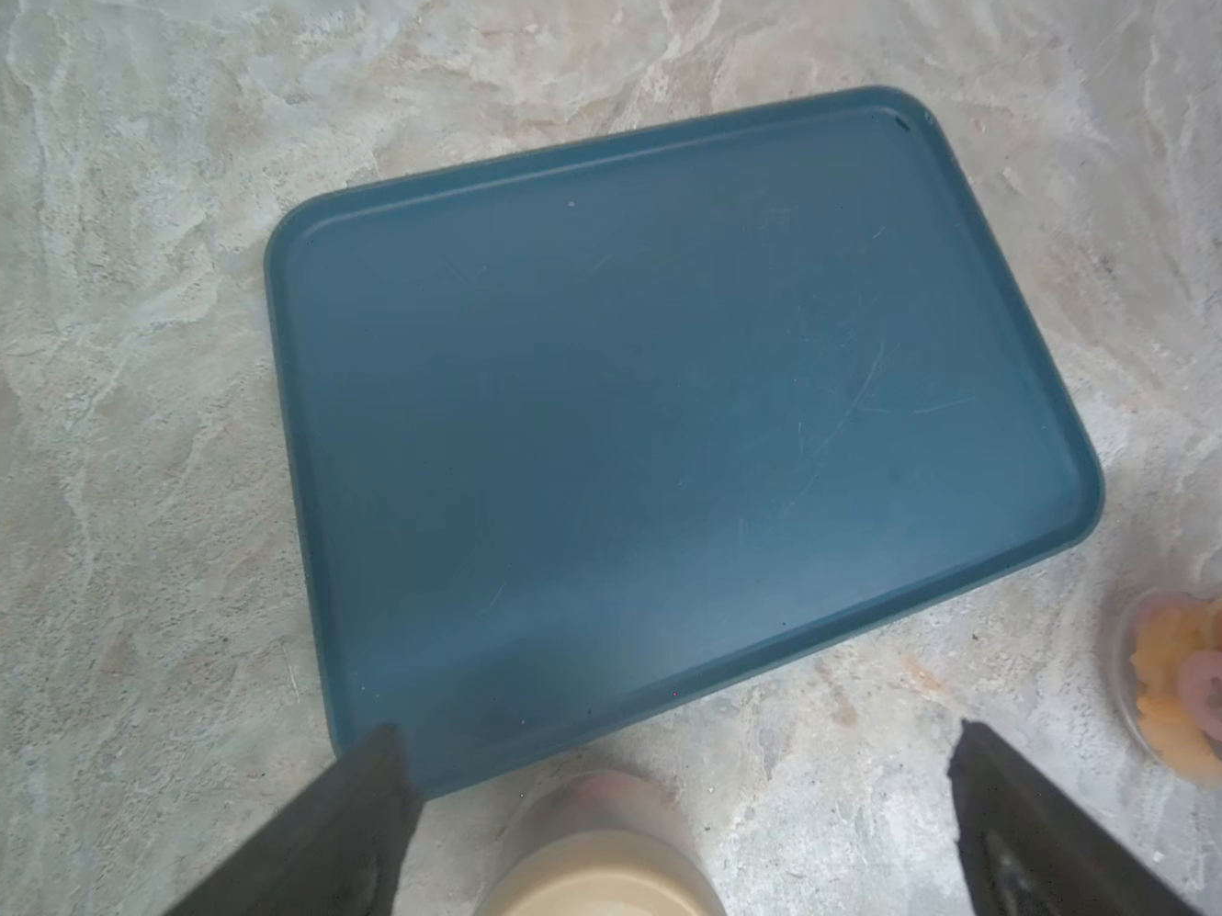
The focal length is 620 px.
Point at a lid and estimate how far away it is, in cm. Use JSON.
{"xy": [596, 872], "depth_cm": 15.6}
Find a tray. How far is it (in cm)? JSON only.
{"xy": [676, 404], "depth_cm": 30.2}
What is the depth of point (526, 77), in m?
0.351
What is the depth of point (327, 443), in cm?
27.8
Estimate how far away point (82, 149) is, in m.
0.306
